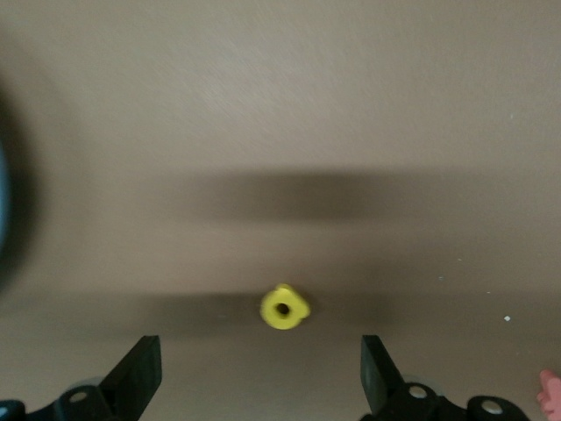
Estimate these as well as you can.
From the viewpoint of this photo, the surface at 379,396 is 12.1 cm away.
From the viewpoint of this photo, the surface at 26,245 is 20.9 cm away.
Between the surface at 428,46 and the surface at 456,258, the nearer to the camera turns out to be the surface at 428,46.
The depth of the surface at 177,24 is 17.9 cm.
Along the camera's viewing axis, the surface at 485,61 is 17.9 cm out.
